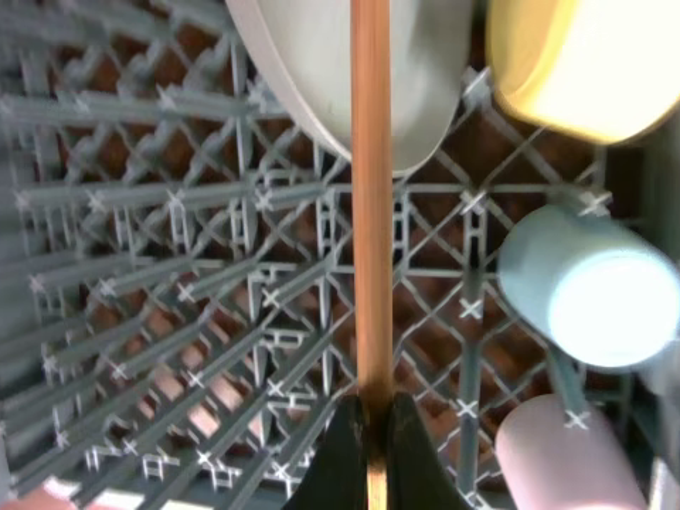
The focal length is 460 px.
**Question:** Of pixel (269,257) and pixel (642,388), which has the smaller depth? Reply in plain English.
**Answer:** Looking at pixel (269,257) and pixel (642,388), the camera sits closer to pixel (642,388).

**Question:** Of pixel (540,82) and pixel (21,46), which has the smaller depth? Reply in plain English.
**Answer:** Looking at pixel (540,82) and pixel (21,46), the camera sits closer to pixel (540,82).

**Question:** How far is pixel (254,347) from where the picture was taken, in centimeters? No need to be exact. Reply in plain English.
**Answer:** The camera is separated from pixel (254,347) by 35cm.

